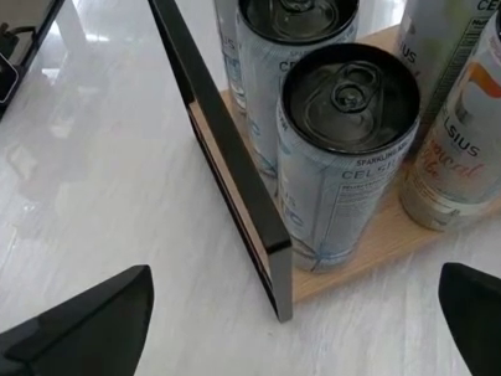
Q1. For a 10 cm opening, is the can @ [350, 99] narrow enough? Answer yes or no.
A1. Yes

